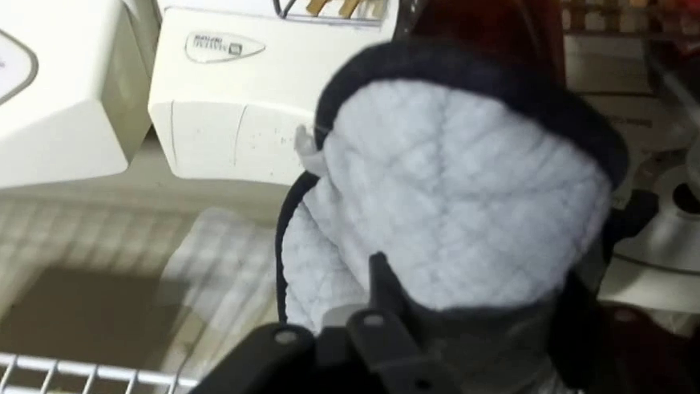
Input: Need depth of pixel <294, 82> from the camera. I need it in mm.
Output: About 463 mm
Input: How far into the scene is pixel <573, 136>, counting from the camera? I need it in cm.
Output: About 13.4 cm
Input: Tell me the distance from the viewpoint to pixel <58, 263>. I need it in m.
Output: About 0.762 m
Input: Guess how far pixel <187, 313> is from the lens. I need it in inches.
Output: About 28.3 in
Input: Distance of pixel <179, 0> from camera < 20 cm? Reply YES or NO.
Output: NO
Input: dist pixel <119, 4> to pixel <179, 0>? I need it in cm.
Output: About 5.1 cm
